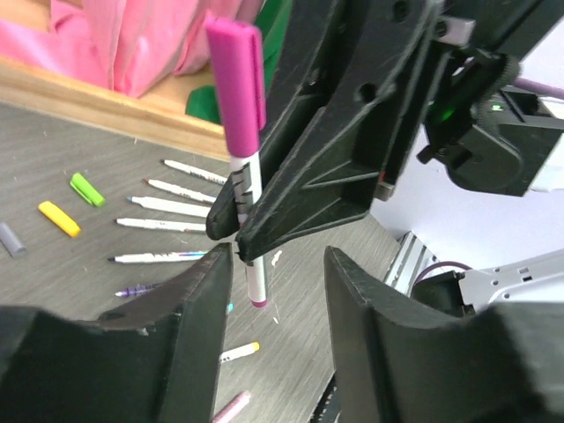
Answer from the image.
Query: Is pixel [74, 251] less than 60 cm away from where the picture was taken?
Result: yes
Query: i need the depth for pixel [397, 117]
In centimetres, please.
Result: approx. 15.3 cm
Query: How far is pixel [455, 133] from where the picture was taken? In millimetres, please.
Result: approx. 222 mm
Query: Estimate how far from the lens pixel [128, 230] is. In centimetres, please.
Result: approx. 37.8 cm
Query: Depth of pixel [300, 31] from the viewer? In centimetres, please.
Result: approx. 14.9 cm
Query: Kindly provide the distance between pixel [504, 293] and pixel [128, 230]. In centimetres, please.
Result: approx. 40.6 cm
